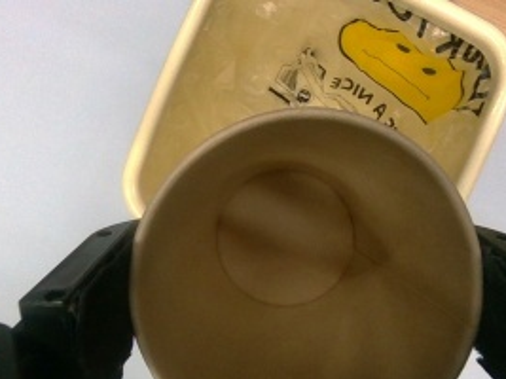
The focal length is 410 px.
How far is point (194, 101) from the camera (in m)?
0.226
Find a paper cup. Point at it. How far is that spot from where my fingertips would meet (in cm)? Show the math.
Where the fingertips would meet: pixel (287, 251), depth ≈ 11.2 cm
Paper cup: pixel (304, 285), depth ≈ 16.1 cm
Forward = object depth - fingertip depth = 16.1 - 11.2 = 4.9 cm
Right of the fingertips ≈ 1.0 cm
Down from the fingertips ≈ 1.6 cm
Distance = √(forward² + right² + down²) = √(4.9² + 1.0² + 1.6²) = 5.3 cm
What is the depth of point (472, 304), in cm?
8.0
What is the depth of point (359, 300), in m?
0.131
